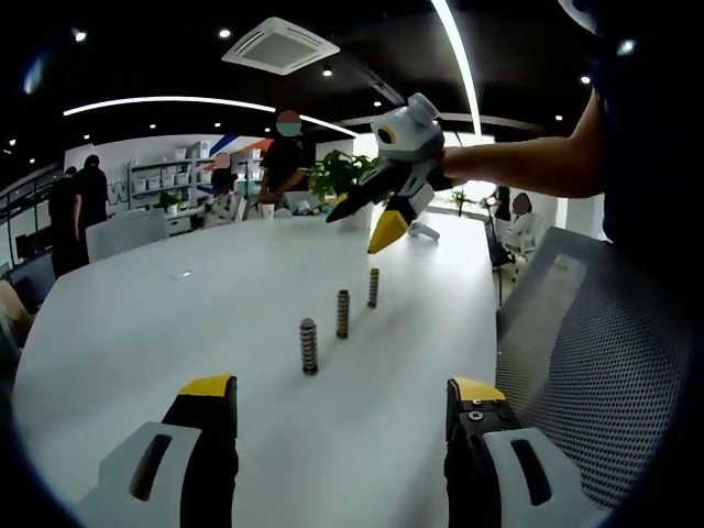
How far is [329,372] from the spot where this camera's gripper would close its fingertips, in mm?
110

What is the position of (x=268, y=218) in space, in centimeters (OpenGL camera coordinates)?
(-45.3, 30.8, -124.7)

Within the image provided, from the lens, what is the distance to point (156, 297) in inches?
12.97

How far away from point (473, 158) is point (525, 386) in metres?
0.273

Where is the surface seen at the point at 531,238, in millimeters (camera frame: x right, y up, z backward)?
(2771, 519, -2690)

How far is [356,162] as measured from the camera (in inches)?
31.64

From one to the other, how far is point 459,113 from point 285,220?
4185 millimetres

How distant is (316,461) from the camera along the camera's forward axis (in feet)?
0.402

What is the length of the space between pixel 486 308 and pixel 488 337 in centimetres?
8.7

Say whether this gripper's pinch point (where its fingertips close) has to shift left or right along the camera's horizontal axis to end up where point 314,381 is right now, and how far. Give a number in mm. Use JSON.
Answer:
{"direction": "left", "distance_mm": 36}

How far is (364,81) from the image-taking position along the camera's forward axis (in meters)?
2.999

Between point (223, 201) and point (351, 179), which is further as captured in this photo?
point (223, 201)

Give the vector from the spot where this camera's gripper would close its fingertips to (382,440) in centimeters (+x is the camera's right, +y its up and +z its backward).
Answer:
(2.2, -6.9, -2.6)

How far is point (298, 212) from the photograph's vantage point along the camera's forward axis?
139.3 cm

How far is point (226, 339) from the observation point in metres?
0.249

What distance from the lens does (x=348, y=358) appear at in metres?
0.236

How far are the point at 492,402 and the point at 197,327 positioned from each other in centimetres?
33.0

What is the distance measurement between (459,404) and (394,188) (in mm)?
272

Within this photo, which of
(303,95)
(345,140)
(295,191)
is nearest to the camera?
(295,191)

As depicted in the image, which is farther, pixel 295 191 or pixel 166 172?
pixel 166 172

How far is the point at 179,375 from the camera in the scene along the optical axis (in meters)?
0.178

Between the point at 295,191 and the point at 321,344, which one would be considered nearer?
the point at 321,344

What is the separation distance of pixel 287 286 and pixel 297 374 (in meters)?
0.219

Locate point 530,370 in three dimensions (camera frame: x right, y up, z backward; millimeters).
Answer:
(193, -104, -174)

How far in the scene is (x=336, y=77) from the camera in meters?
2.826

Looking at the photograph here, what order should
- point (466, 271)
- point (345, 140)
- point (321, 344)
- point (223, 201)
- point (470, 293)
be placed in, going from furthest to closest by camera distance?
point (345, 140), point (223, 201), point (466, 271), point (470, 293), point (321, 344)

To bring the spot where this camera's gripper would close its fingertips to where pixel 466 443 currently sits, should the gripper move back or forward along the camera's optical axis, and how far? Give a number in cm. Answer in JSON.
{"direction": "back", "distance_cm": 6.1}
